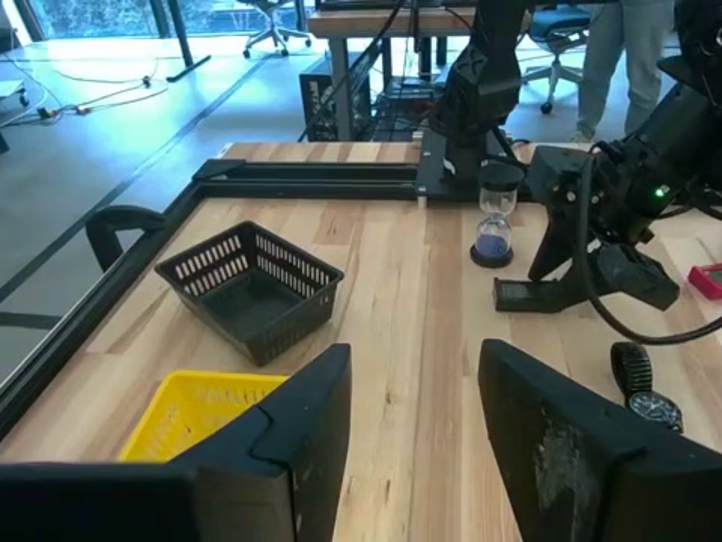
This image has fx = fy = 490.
> How far off is the spot at pixel (426, 520) from whoever took this picture? No need to be exact.
12 inches.
> How far off is the spot at pixel (609, 128) from whoever took this picture? No need to be exact.
97 inches.
> How far off is the spot at pixel (683, 142) from whoever took this picture? No need to be exact.
13 inches.
> How far off is the spot at pixel (334, 204) from whoever took this picture? No need to be exact.
26 inches.
> How far off is the spot at pixel (247, 398) from whoever took this picture? No need to be exact.
14 inches.
> How far off is the spot at pixel (41, 106) from whoever took this picture? No need to be exact.
147 inches.
> Taking depth into account, what's the distance between the spot at pixel (683, 142) and the spot at pixel (247, 398)? No need to be exact.
14 inches.
